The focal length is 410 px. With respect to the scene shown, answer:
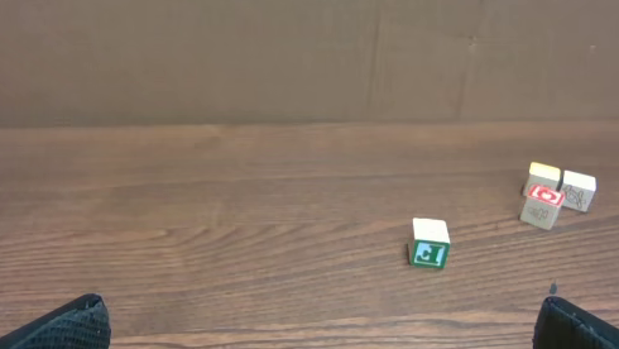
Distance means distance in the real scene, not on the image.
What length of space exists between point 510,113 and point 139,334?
0.605m

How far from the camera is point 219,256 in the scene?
1.180ft

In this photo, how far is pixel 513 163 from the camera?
1.710ft

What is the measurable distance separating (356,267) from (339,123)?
31.0 cm

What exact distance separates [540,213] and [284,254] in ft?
0.839

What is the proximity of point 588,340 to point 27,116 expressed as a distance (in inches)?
27.94

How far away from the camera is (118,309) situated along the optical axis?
30.6 cm

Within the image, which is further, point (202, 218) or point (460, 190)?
point (460, 190)

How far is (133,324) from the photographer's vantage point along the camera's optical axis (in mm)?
295

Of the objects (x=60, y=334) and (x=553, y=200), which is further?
(x=553, y=200)

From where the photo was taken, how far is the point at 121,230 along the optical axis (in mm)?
386

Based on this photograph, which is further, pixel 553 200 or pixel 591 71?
pixel 591 71

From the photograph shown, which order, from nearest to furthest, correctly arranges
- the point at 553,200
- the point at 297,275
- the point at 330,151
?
1. the point at 297,275
2. the point at 553,200
3. the point at 330,151

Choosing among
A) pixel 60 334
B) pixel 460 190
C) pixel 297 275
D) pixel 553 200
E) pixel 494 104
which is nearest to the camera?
pixel 60 334

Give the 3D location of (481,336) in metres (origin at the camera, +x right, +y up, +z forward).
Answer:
(0.124, -0.117, 0.292)

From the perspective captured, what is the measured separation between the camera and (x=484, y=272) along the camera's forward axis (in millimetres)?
348

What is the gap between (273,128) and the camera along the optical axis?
0.599 meters

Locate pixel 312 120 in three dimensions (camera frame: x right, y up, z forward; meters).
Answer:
(0.005, 0.082, 0.627)

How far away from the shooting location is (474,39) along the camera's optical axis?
58.5 centimetres

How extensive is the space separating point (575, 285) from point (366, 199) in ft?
0.668

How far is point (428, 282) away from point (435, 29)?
0.386 metres

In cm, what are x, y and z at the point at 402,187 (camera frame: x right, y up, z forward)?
(10.5, -1.5, 46.4)

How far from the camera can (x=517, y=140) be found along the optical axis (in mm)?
579
